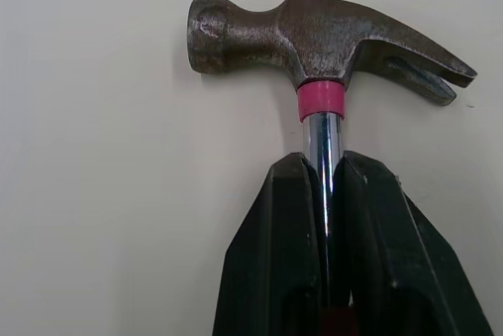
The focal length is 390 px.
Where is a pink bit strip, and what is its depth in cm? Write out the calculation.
Pixel: (320, 96)
Endpoints: (298, 102), (344, 98)
Size in the image = sqrt((344 - 298)^2 + (102 - 98)^2) = 46 px
Real size ≈ 1.2 cm
Distance from the camera = focal length * real size / size in the image = 390 * 1.2 / 46 = 10.2 cm
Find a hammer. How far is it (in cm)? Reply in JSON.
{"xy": [318, 38], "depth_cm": 9.9}
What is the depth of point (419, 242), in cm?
6.4
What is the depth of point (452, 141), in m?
0.107
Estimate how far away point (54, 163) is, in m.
0.102
